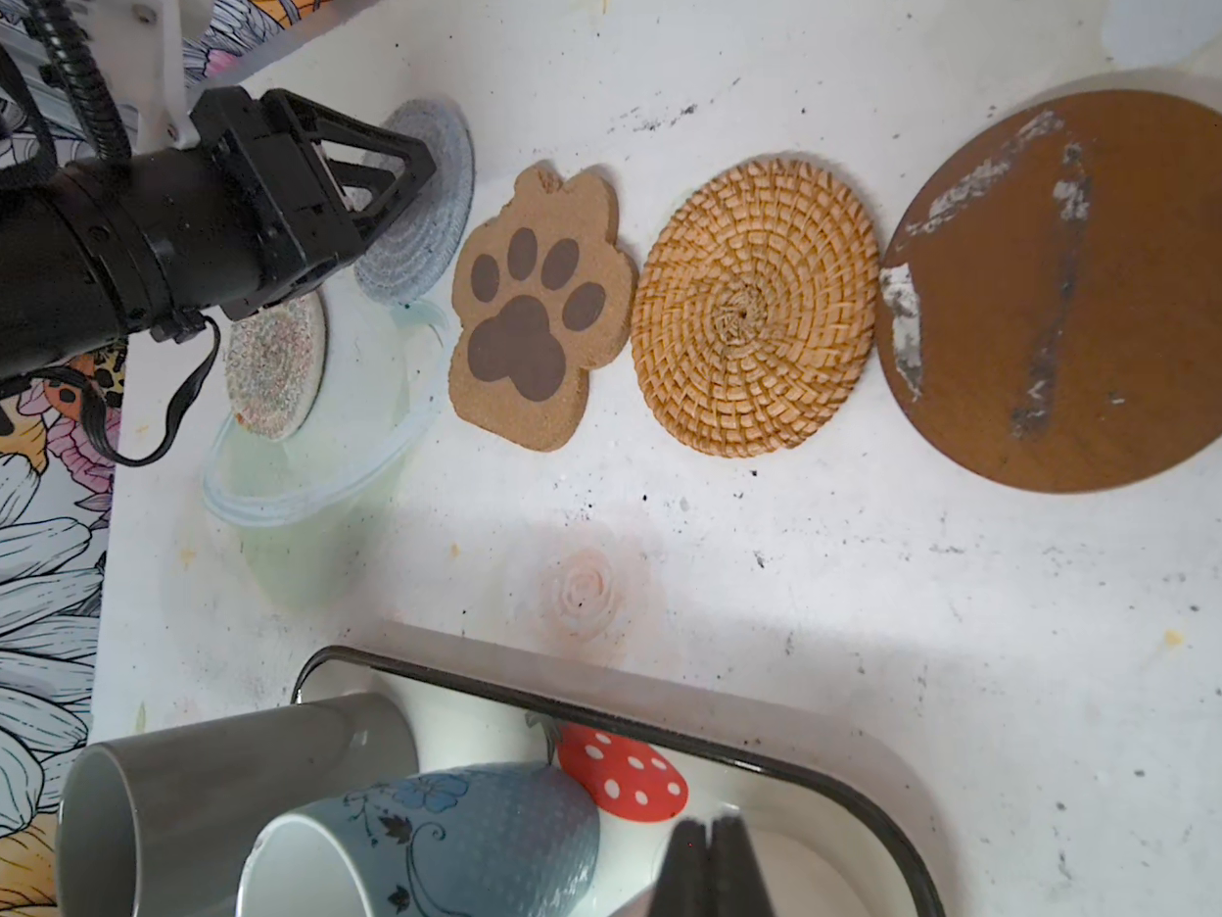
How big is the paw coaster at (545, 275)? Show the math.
Actual size ≈ 12.1 cm
Edges: (523, 445), (557, 177)
Apparent size = √((557 − 523)² + (445 − 177)²) = 270 px
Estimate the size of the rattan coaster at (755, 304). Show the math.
Actual size ≈ 10.6 cm
Edges: (738, 456), (770, 161)
Apparent size = √((770 − 738)² + (456 − 161)²) = 297 px
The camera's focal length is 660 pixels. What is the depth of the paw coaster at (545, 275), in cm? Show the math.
Depth = focal length × actual size ÷ apparent size = 660 × 12.1 ÷ 270 = 29.6 cm
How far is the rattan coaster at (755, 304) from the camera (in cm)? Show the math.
Depth = focal length × actual size ÷ apparent size = 660 × 10.6 ÷ 297 = 23.6 cm
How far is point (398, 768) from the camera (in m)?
0.324
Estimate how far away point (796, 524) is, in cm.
24.0
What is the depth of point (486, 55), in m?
0.351
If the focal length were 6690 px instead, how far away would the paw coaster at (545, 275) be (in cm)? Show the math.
Depth = focal length × actual size ÷ apparent size = 6690 × 12.1 ÷ 270 = 299.8 cm
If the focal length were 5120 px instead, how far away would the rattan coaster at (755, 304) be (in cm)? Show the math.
Depth = focal length × actual size ÷ apparent size = 5120 × 10.6 ÷ 297 = 182.7 cm
